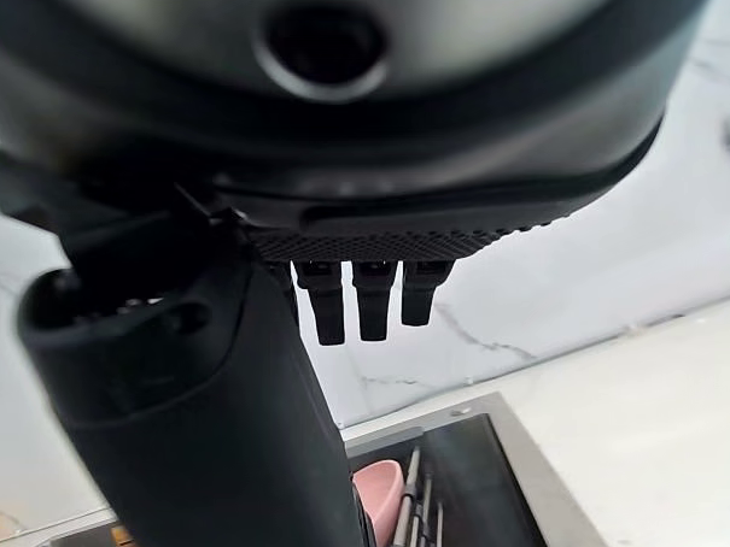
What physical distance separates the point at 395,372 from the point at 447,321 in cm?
11.5

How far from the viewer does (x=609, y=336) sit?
1.559 ft

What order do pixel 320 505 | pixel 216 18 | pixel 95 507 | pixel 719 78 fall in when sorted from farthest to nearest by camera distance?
pixel 95 507
pixel 719 78
pixel 320 505
pixel 216 18

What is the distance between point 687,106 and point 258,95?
2.002 feet

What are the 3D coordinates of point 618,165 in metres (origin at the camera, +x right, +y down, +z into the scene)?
(0.042, -0.018, 0.062)

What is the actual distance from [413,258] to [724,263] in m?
0.566

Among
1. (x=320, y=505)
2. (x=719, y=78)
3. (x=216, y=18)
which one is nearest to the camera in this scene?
(x=216, y=18)

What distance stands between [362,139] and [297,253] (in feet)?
0.108

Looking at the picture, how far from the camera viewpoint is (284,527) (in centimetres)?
5.8

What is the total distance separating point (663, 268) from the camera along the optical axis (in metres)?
0.466

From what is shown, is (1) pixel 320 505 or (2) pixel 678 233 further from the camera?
(2) pixel 678 233

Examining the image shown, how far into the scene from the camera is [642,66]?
0.152 ft

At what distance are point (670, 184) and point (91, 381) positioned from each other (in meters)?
0.603

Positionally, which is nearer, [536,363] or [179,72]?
[179,72]

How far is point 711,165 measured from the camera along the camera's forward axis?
0.451m

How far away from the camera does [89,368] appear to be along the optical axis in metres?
0.044

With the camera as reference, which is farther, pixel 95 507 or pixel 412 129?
pixel 95 507

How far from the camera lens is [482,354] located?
0.523 meters

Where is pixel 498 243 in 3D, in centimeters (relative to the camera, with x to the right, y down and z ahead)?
(18.7, -4.0, 50.9)

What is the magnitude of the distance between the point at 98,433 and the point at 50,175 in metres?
0.034

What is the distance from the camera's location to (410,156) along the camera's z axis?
0.051 metres

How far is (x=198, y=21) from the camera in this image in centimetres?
4.0

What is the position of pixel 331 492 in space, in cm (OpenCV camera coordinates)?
(-0.6, 4.1, 6.6)
